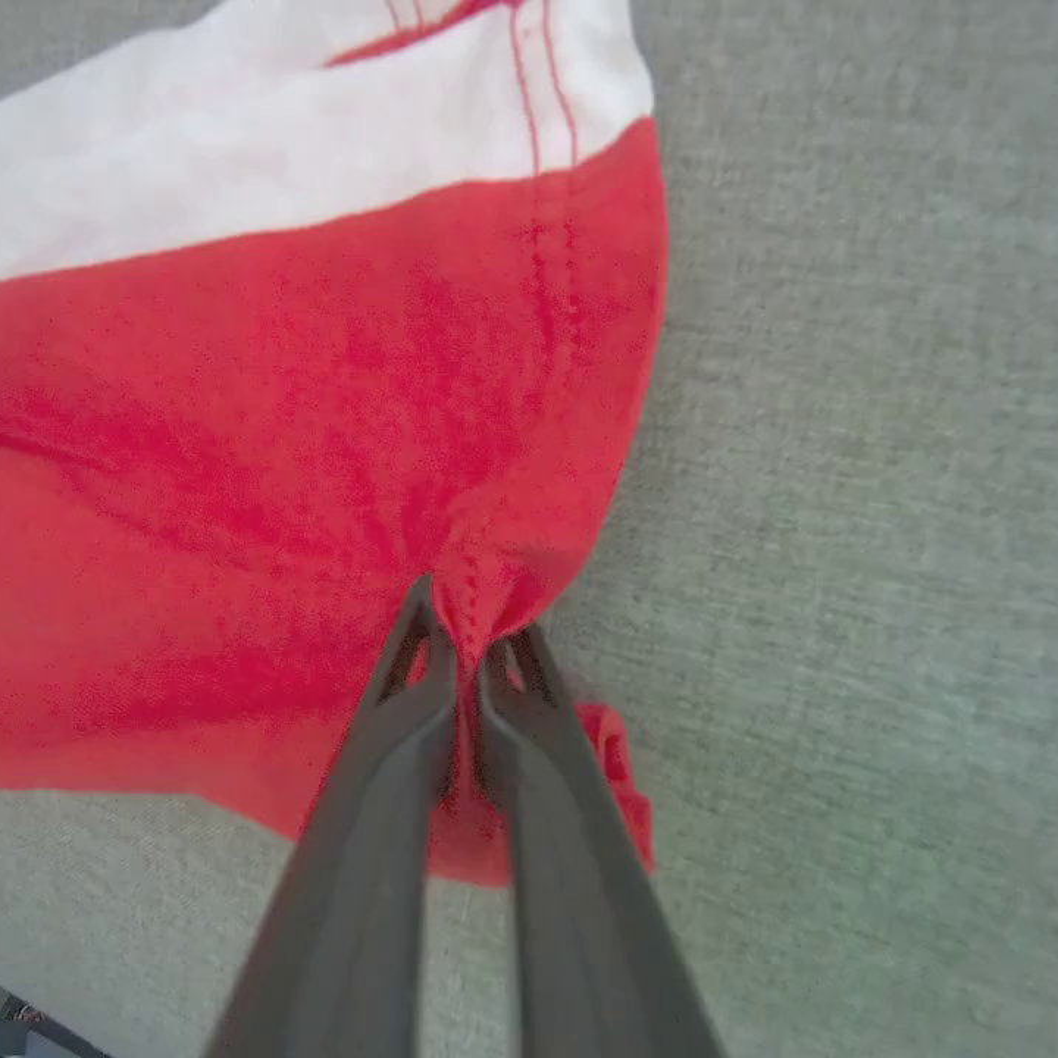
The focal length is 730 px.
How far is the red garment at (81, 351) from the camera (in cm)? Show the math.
Physical size ≈ 13.9 cm
Endpoints: (81, 63), (81, 789)
Size in the image = 789 − 63 = 726 px
Distance = focal length × physical size / size in the image = 730 × 13.9 / 726 = 14.0 cm
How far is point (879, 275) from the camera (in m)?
0.090
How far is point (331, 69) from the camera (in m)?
0.112
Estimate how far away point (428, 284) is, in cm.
10.7
